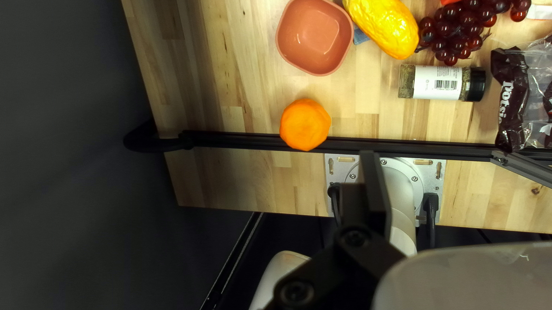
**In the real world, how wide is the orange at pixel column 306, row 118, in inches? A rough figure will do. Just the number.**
3

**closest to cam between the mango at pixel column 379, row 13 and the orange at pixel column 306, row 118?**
mango

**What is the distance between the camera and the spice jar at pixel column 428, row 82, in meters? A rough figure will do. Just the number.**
0.47

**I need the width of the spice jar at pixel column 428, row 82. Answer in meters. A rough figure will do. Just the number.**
0.04

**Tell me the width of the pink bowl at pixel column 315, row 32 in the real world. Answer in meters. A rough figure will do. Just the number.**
0.10

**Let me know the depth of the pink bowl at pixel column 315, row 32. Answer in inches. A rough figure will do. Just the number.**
20

